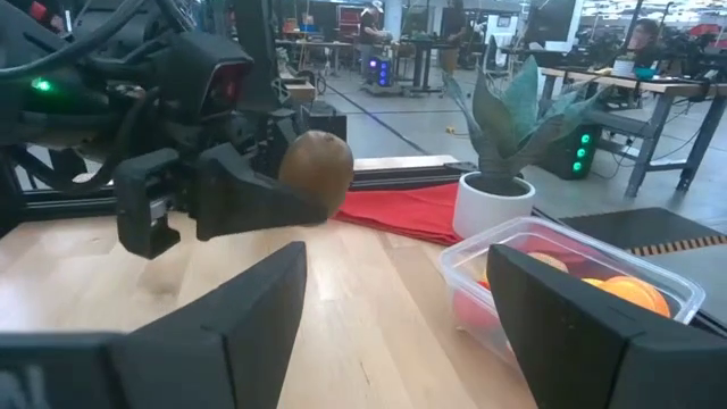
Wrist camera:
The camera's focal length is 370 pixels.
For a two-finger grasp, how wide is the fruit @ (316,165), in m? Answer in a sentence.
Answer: Width-wise, the fruit @ (316,165) comes in at 0.047 meters.
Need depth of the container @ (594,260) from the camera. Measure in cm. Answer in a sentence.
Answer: The range from the camera to the container @ (594,260) is 37.6 centimeters.
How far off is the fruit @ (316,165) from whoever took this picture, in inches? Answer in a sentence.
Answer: The distance between the lens and the fruit @ (316,165) is 9.2 inches.
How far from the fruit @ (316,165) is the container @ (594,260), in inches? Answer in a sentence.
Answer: Taking depth into account, the container @ (594,260) and the fruit @ (316,165) are 12.4 inches apart.
